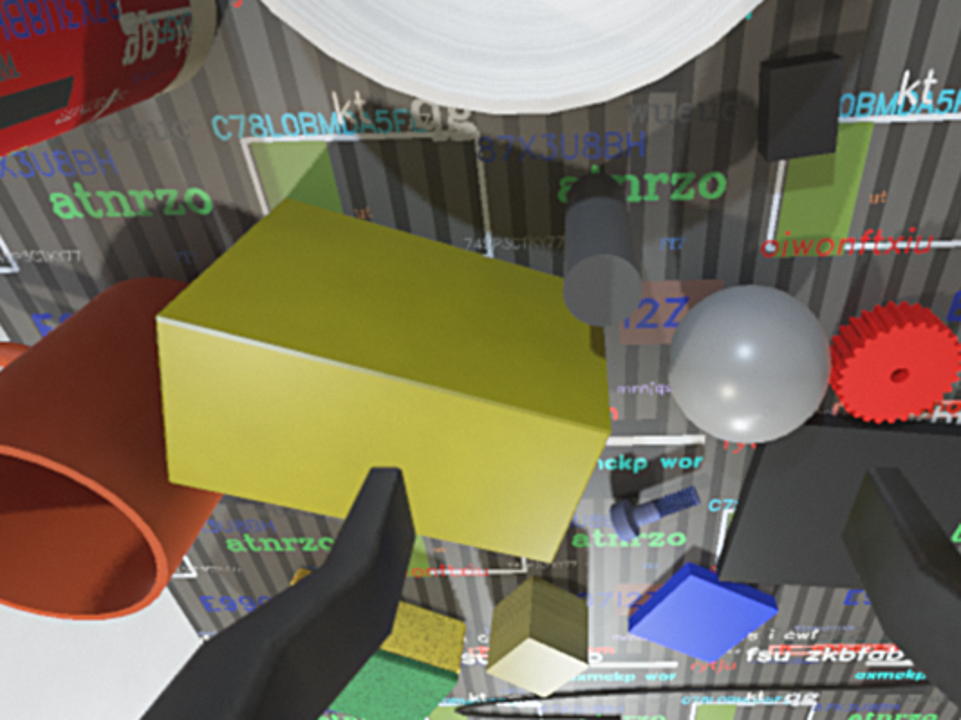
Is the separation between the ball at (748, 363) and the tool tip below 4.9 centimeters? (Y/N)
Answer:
N
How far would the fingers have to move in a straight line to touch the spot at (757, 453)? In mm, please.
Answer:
198 millimeters
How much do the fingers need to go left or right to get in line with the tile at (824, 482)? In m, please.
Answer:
Right by 0.107 meters
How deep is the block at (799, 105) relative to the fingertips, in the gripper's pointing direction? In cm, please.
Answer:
13.5 centimeters
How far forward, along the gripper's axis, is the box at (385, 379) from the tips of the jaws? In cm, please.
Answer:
6.1 centimeters
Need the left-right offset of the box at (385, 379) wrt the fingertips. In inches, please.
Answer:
Left by 2.3 inches
